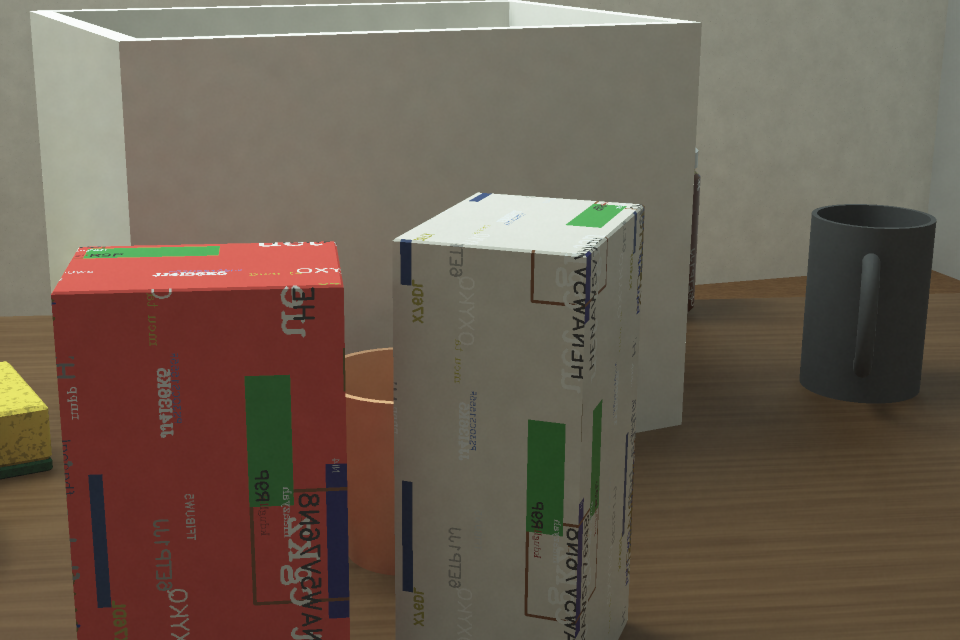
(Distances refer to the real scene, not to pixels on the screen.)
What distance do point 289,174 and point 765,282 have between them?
3.319 m

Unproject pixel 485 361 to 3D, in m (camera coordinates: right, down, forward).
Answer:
(0.002, 0.014, 0.469)

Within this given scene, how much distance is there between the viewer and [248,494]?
0.468 meters

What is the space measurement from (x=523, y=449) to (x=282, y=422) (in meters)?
0.080

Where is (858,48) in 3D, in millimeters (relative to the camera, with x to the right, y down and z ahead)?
(1007, -722, 3797)

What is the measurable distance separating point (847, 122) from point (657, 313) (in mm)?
3248

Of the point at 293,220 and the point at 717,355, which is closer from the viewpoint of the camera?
the point at 293,220

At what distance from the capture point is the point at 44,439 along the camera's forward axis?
71.6 centimetres

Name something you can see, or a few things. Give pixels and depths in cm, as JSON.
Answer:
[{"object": "box", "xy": [516, 418], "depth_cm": 47.0}]

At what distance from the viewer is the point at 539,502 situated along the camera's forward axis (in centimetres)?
47.6

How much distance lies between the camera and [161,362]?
0.452 meters

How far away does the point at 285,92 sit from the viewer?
64.2cm

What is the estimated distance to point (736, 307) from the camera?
1.033 m

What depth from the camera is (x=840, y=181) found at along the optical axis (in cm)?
388.8

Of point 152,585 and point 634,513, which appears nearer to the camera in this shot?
point 152,585

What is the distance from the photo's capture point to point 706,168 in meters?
3.744

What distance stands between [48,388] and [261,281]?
0.435 metres
